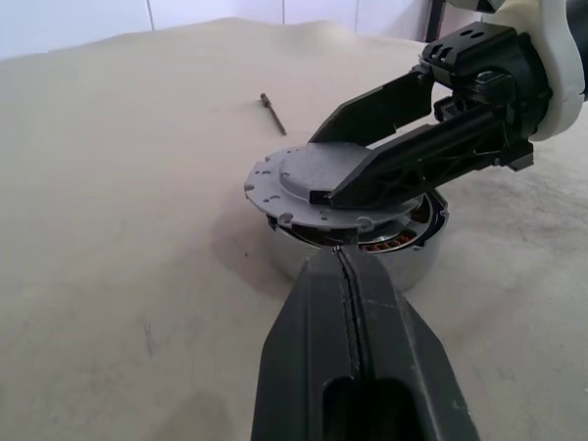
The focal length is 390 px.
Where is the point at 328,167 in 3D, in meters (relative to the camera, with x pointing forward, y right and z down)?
(0.185, 0.016, -0.025)

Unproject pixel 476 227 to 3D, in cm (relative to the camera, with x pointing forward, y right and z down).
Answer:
(19.7, 9.4, 0.4)

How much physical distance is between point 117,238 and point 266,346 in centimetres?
14.9

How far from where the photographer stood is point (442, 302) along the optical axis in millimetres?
156

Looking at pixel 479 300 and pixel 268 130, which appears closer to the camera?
pixel 479 300

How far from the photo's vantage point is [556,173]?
249mm

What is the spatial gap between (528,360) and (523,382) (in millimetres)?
10

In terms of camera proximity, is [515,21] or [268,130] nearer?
[515,21]

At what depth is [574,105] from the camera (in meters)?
0.150

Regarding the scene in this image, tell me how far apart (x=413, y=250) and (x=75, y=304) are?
0.455 ft

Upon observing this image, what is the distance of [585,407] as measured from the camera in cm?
12.0

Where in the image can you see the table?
[104, 186]

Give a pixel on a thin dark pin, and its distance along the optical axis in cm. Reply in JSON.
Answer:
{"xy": [269, 107], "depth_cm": 33.2}

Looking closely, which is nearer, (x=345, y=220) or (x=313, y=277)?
(x=313, y=277)

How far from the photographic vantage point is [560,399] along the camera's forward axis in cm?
12.2

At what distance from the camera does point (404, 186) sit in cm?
15.5

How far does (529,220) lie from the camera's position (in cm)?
20.3

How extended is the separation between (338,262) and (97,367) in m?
0.103

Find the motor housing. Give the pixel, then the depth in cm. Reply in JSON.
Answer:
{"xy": [397, 247], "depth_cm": 15.1}

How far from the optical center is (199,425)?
4.64 inches
